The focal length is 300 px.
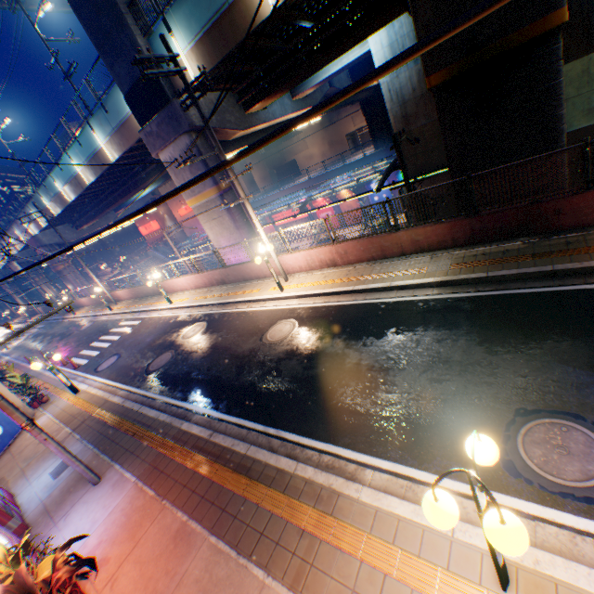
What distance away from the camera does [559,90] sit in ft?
26.2

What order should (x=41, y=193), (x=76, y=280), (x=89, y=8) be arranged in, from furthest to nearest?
1. (x=76, y=280)
2. (x=41, y=193)
3. (x=89, y=8)

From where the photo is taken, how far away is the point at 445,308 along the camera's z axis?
317 inches

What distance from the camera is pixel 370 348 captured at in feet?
26.2

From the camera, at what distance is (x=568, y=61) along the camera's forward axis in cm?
1369

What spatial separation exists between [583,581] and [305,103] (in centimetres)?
2568

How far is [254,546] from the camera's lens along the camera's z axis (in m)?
4.84

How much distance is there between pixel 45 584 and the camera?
493 cm

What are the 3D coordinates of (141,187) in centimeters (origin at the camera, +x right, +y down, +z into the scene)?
(-1371, -970, 2619)

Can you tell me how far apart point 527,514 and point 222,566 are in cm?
459

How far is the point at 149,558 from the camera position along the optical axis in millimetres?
5441

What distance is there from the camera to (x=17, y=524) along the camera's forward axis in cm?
729

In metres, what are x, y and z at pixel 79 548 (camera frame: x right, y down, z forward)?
(-4.60, 5.33, 6.28)

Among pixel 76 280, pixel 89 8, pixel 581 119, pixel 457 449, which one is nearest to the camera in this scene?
pixel 457 449

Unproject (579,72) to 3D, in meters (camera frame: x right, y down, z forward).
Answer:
(13.05, -10.35, 13.72)

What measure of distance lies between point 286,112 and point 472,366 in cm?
2013

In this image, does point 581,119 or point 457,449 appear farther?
point 581,119

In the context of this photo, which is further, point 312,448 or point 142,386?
point 142,386

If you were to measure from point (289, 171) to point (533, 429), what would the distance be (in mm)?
65312

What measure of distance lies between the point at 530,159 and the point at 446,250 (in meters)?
3.28

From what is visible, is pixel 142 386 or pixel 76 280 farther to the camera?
pixel 76 280

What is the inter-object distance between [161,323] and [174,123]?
10.8 metres

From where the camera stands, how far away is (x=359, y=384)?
23.2 ft
